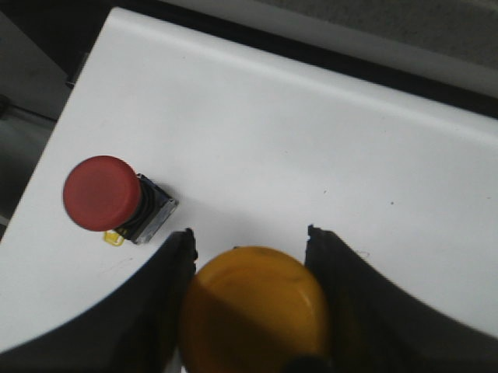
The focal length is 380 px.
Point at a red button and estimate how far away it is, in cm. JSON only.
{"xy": [101, 196], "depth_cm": 18.8}
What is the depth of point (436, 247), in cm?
24.5
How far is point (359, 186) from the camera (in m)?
0.257
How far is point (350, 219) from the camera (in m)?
0.252
